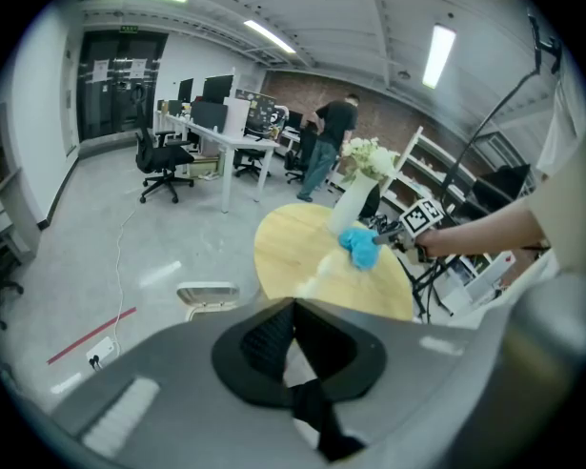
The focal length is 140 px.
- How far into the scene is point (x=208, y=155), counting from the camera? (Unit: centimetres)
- 166.4 cm.
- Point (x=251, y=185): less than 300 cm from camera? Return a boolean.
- True
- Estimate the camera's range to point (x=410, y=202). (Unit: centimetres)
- 260.8 cm.
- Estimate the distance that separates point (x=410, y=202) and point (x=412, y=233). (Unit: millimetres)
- 3314 mm.
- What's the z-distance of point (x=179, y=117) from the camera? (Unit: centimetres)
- 127.4 cm.
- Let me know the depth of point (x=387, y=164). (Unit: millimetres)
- 329 mm.
